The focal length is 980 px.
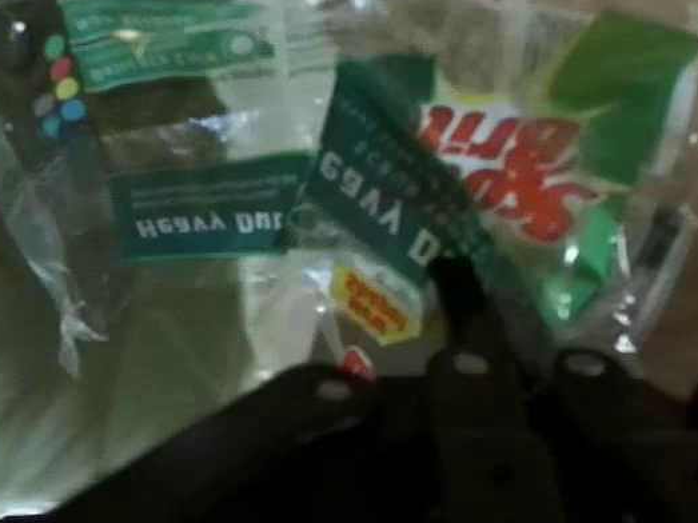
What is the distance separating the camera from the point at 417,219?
0.16 meters

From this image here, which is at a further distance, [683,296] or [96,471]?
[683,296]

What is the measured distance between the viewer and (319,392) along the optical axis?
119 millimetres

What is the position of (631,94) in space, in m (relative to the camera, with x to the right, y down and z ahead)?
(0.045, -0.027, 0.157)

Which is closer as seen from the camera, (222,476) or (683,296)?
(222,476)

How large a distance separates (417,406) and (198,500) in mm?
35

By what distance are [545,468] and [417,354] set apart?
6.4 cm

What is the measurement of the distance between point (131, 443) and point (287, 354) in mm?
90

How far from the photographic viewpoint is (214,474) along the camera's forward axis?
10.4cm

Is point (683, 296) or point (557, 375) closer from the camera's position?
point (557, 375)

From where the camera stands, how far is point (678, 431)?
0.11 metres

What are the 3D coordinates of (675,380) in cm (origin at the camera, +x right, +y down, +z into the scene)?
(19.1, 7.0, 59.4)

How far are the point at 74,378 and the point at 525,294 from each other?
0.707 feet

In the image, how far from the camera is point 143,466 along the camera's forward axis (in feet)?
0.34

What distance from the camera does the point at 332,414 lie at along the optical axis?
0.381ft

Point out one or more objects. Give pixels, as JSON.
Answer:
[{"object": "clear wrapper", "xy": [207, 208]}]

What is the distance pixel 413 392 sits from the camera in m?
0.13

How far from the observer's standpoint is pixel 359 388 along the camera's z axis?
0.12 metres
